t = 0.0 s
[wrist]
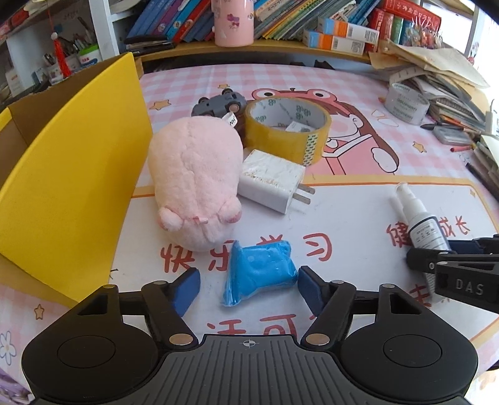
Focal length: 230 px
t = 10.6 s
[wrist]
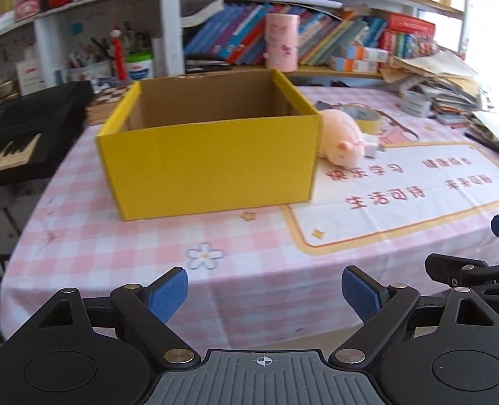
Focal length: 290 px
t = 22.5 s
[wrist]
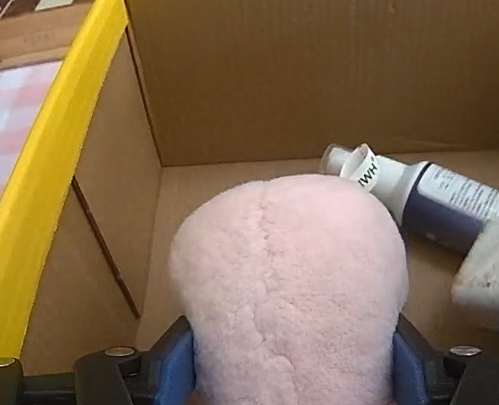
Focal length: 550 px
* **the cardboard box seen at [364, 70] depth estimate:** 9.7 inches
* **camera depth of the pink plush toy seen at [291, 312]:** 4.8 inches
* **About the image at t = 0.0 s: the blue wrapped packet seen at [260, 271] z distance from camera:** 5.7 inches
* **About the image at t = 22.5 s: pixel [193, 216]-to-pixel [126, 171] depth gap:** 3.3 inches
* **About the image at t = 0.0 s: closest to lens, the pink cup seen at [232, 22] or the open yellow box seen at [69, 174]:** the open yellow box
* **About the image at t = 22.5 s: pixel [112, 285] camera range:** 8.2 inches
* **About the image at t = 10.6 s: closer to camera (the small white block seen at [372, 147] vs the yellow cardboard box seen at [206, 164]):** the yellow cardboard box
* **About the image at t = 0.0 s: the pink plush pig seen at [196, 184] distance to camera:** 5.3 inches
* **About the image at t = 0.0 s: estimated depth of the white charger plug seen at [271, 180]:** 7.2 inches
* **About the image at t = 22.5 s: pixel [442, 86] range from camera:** 9.8 inches
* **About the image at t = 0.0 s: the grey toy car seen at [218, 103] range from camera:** 8.9 inches
